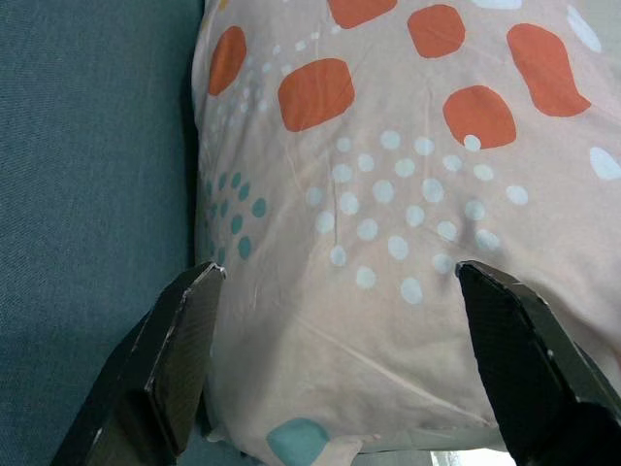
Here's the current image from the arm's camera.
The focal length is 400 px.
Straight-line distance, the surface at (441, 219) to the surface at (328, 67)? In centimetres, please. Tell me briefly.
Best guess: 14.7 cm.
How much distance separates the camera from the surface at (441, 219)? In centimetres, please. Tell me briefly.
It's 24.1 cm away.
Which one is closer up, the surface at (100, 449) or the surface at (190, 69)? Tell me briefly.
The surface at (100, 449) is in front.
